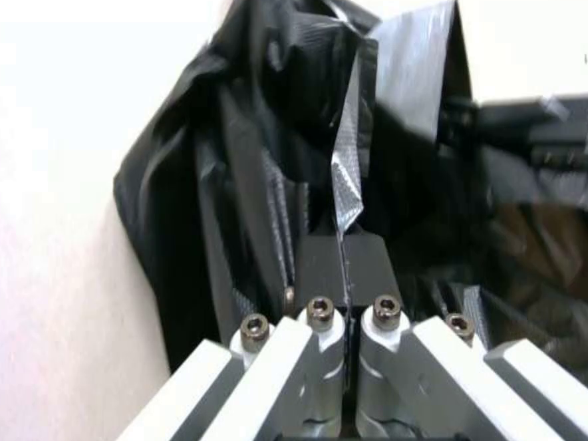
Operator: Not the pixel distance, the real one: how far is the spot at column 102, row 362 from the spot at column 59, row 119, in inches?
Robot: Roughly 5.6 in
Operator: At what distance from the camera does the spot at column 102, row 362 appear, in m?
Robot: Roughly 0.261 m
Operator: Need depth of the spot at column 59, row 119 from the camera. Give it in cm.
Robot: Roughly 23.8 cm
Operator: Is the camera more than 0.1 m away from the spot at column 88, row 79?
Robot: Yep
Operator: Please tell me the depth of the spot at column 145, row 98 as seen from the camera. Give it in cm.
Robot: Roughly 25.4 cm
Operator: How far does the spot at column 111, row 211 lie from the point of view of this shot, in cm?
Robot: Roughly 25.4 cm
